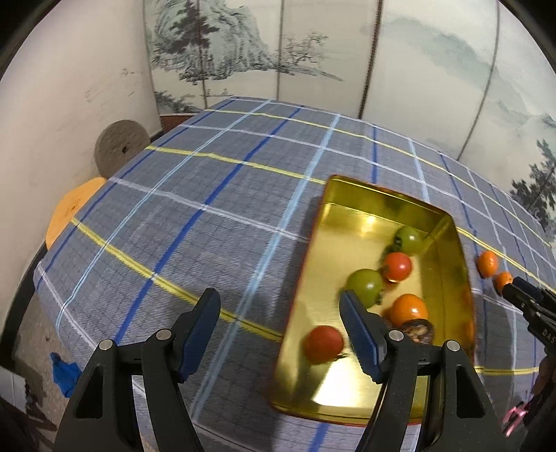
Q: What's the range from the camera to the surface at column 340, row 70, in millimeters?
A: About 671 mm.
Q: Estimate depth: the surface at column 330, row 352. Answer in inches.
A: The surface at column 330, row 352 sits about 5.5 in away.
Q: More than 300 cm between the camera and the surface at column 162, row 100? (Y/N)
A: N
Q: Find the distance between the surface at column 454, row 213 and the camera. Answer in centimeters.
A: It's 28.5 cm away.
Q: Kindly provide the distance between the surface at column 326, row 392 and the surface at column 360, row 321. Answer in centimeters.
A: Around 10.9 cm.
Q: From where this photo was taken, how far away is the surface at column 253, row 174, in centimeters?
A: 30.7 cm.
